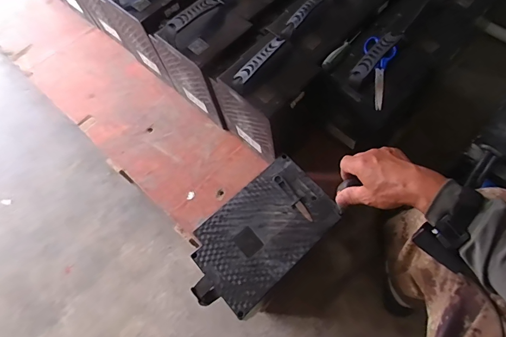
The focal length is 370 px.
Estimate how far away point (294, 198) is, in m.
0.723
